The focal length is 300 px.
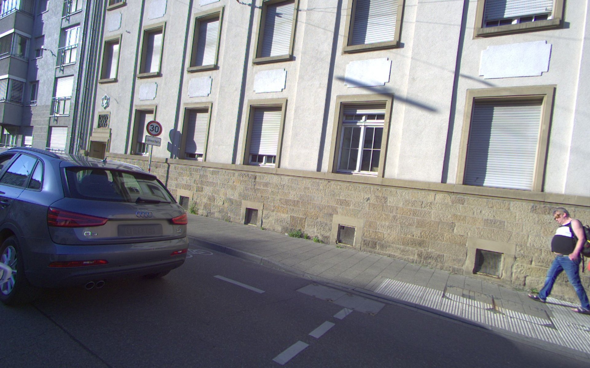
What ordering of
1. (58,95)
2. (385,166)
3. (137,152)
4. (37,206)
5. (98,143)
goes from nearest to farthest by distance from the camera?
(37,206) < (385,166) < (137,152) < (98,143) < (58,95)

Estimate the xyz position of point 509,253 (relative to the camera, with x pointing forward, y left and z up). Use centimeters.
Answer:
(629, -442, -122)

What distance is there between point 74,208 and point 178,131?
972cm

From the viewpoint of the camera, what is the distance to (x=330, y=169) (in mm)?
8507

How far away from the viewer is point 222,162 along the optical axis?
10.5 m

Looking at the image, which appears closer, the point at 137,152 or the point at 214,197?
the point at 214,197

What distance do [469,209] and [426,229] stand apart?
39.3 inches

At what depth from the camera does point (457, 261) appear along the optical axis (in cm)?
672

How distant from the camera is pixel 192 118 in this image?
11.8m

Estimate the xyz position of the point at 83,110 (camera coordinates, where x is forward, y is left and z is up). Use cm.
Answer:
(1531, 1077, 400)

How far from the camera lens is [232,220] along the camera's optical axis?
10.1m

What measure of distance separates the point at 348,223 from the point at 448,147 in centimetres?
297

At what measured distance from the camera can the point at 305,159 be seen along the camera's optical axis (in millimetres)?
8865

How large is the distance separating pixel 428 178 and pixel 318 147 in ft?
10.0

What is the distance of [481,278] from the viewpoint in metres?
6.51

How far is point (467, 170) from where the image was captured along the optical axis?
7013 millimetres

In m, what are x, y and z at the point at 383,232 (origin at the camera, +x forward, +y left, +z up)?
(7.60, -2.19, -0.97)

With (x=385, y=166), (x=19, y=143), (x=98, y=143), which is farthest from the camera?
(x=19, y=143)

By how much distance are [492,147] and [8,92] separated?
1017 inches

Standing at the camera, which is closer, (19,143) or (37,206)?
(37,206)

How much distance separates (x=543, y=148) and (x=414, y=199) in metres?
2.66

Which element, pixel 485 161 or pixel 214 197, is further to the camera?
pixel 214 197

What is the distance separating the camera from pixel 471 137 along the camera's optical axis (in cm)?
701
